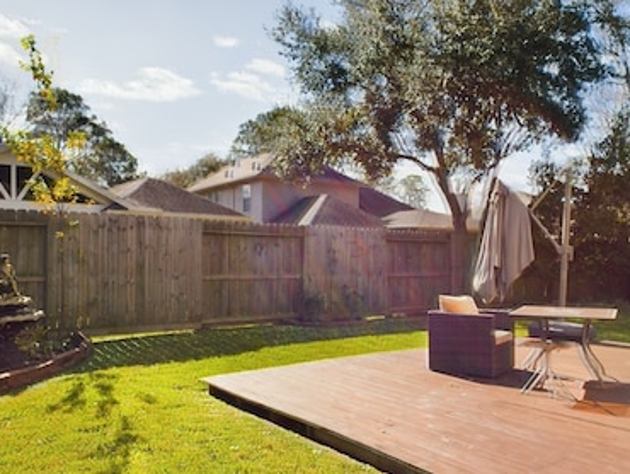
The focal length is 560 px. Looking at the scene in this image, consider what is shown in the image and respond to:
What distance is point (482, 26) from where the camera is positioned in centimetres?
1137

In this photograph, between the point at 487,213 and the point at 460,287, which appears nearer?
the point at 487,213

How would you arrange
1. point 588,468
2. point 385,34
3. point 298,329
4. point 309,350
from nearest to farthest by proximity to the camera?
point 588,468, point 309,350, point 298,329, point 385,34

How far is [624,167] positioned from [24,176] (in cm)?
1549

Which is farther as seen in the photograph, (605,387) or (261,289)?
(261,289)

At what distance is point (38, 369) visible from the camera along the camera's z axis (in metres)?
6.01

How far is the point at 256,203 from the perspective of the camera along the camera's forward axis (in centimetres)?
2310

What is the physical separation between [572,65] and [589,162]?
287 centimetres

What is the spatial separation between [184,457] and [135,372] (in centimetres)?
291

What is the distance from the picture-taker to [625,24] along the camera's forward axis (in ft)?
39.8

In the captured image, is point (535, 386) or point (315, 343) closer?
point (535, 386)

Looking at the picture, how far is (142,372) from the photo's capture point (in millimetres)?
6351

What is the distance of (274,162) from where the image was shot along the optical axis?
14837 mm

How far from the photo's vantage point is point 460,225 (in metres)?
13.6

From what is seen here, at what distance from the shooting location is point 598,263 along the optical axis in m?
13.7

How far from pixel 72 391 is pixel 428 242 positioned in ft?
28.9

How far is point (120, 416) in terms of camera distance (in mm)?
4550

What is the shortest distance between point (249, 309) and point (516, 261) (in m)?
5.48

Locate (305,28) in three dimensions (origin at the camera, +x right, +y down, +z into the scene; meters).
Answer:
(-0.21, -5.21, 14.28)

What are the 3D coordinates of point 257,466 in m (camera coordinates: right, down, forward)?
(-0.36, 1.45, 3.52)

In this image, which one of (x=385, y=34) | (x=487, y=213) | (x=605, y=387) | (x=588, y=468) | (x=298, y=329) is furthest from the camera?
(x=385, y=34)

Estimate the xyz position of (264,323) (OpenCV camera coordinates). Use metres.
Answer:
(-0.92, 1.62, 10.46)

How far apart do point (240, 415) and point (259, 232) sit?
19.5 feet
